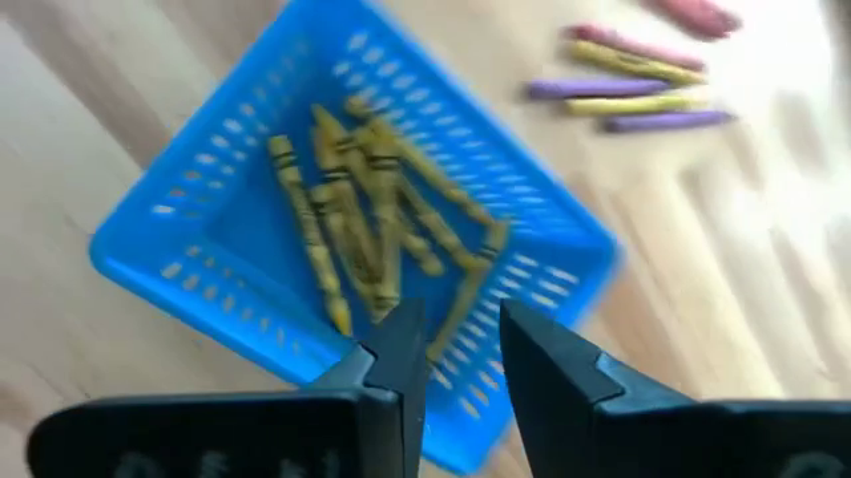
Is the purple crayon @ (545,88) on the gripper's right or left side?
Right.
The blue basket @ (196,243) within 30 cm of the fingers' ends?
Yes.
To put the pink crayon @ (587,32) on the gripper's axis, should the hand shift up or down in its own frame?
Up.
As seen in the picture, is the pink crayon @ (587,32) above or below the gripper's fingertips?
Above.
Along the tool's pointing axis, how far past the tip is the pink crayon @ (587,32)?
14.9 cm.
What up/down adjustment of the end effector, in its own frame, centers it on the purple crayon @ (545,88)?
Up 5.1 cm.
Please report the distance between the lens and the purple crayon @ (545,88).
21.6 cm.
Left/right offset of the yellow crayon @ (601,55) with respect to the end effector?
Right 7.7 cm.
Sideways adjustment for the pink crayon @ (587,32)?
Right 6.9 cm.
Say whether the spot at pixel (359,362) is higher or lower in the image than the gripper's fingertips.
Lower.
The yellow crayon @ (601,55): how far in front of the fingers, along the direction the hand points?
14.8 cm.
